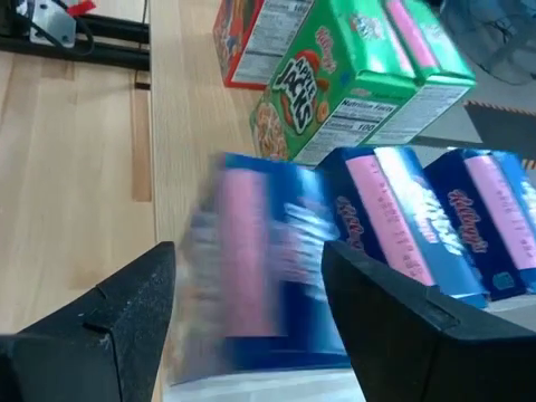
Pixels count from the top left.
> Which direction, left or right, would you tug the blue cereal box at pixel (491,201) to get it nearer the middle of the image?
left
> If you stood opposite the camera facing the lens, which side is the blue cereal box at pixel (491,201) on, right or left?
left
